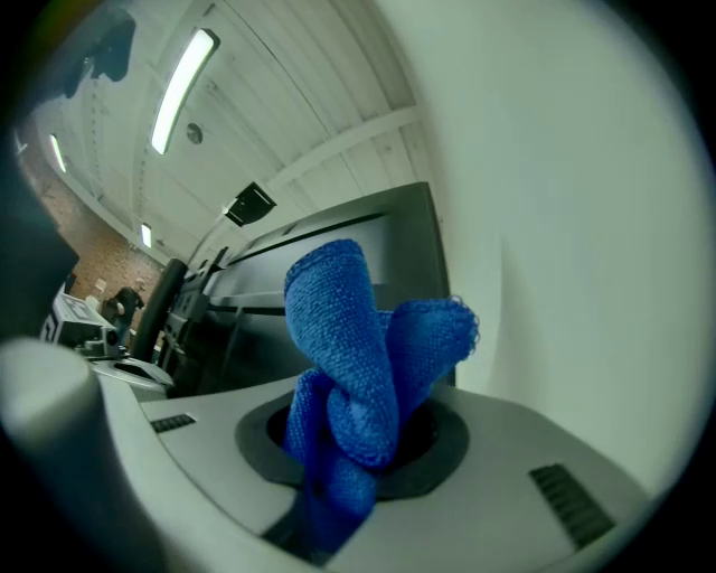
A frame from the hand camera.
Question: What's the length of the vector from point <231, 307> to point <321, 273> in meters?
Answer: 0.317 metres

Question: What's the length of the vector from point <333, 403> to the screen at <405, 249> in meters?
Answer: 0.146 metres

Question: What's the length of the vector from point <350, 150> to point <290, 146> in meters?
Answer: 0.548 metres

Question: What's the length of the vector from point <220, 206> to point <330, 200> in meters?
Answer: 1.597 metres

Question: Work out how far point <330, 200> is from the camera's viewpoint. Answer in meters.
Answer: 1.687 metres

Question: Could you check if the screen at <405, 249> is closer to the camera than 0.4 metres? Answer yes or no.
Answer: yes

Question: What is the depth value of point <333, 403> in meters?
Answer: 0.063 metres

Question: Camera-wise, point <321, 273> or point <220, 206>, which is closer?
Answer: point <321, 273>

